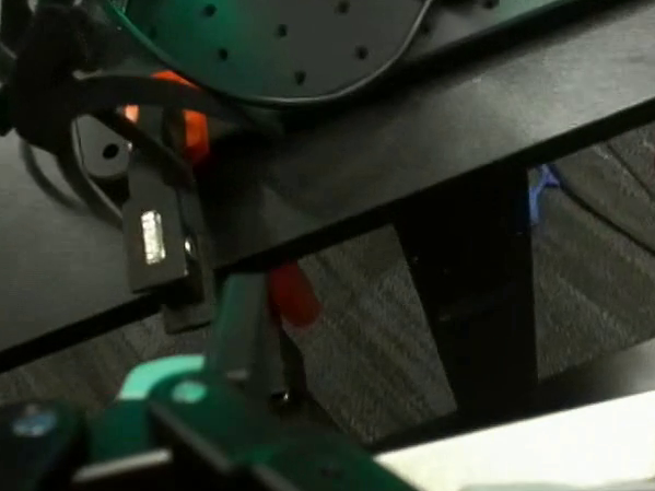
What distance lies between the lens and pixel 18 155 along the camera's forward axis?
0.392 m

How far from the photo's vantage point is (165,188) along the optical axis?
1.030 ft

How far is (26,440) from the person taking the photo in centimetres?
10.0

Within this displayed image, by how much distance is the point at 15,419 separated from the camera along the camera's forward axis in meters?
0.104
